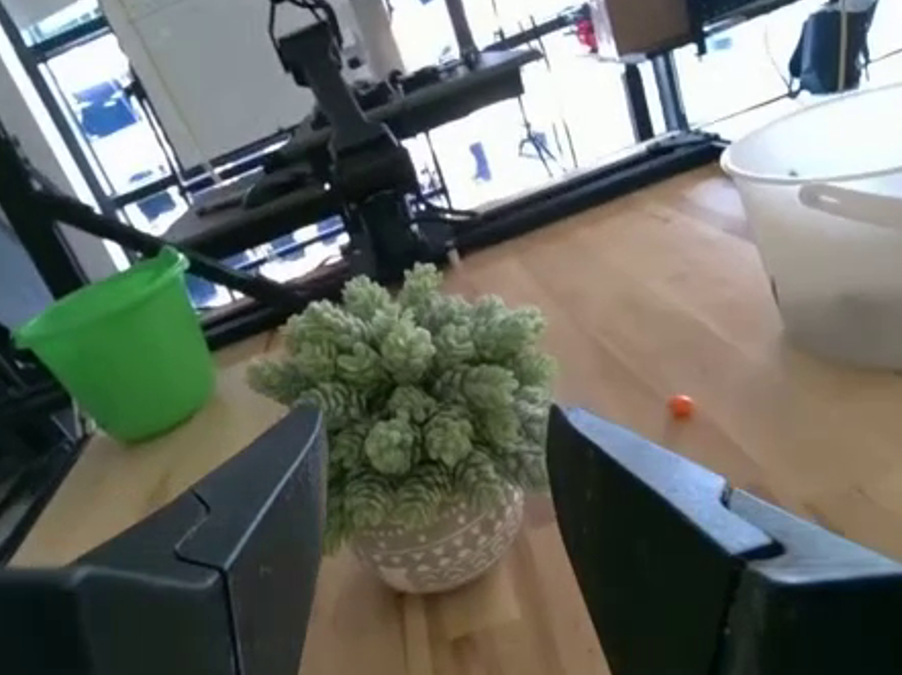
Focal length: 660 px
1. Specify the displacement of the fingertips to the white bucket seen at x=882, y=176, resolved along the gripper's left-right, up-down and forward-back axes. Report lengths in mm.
My fingers reach the white bucket once I move 209 millimeters right, 13 millimeters up and 197 millimeters forward.
